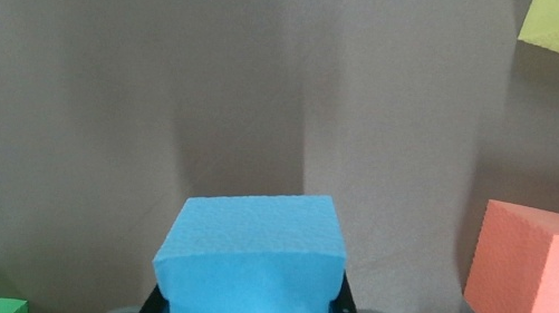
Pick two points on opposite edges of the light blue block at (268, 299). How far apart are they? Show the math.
True size ≈ 5.0 cm
Endpoints: (167, 299), (333, 299)
Size in the image = 333 − 167 = 166 px
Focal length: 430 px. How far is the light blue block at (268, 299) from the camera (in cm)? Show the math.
Depth = focal length × true size / size in the image = 430 × 5.0 / 166 = 13.0 cm
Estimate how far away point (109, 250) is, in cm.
24.6
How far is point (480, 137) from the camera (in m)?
0.235
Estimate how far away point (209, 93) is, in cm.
23.4
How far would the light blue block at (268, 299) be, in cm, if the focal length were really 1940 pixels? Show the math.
Depth = focal length × true size / size in the image = 1940 × 5.0 / 166 = 58.4 cm
